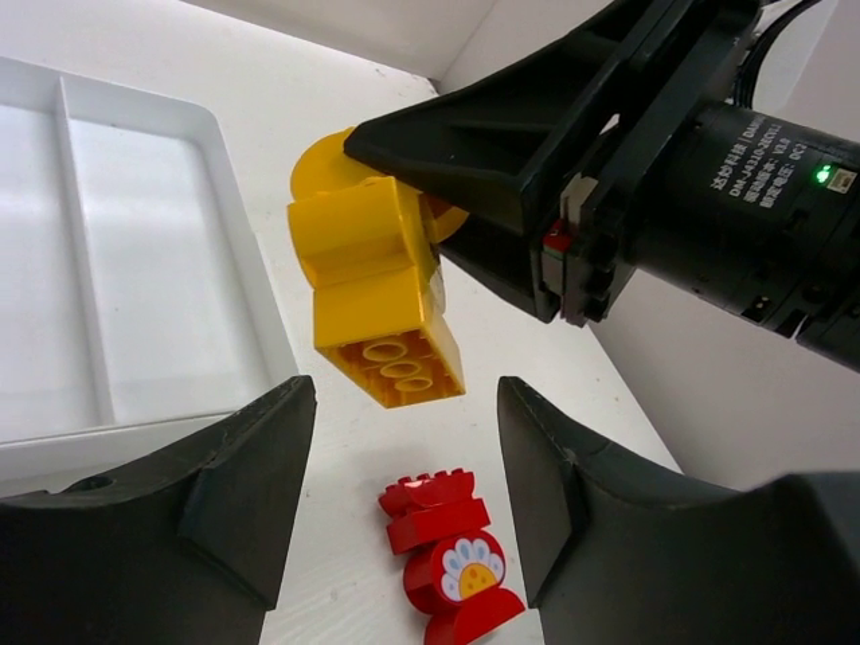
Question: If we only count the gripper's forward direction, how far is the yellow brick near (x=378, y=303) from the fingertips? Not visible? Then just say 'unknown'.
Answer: 1.7 cm.

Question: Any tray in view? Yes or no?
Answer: Yes.

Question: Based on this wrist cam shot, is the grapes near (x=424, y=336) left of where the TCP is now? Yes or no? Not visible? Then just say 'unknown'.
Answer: unknown

